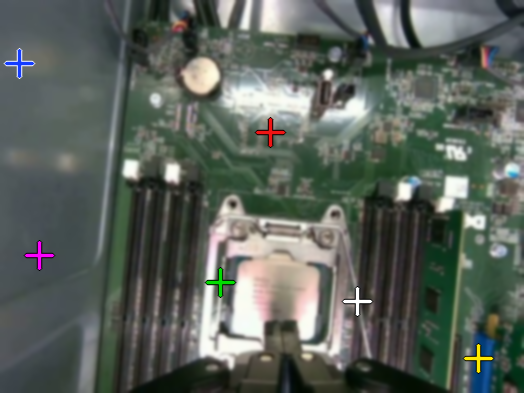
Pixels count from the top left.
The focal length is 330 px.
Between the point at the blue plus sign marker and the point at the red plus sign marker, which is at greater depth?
The point at the red plus sign marker

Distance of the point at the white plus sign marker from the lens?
18 cm

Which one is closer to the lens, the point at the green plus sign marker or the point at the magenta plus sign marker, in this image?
The point at the magenta plus sign marker

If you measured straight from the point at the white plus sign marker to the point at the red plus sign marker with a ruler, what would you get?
10 cm

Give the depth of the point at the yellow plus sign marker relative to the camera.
17 cm

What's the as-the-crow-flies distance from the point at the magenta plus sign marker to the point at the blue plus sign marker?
7 cm

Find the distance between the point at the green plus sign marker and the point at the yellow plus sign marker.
15 cm

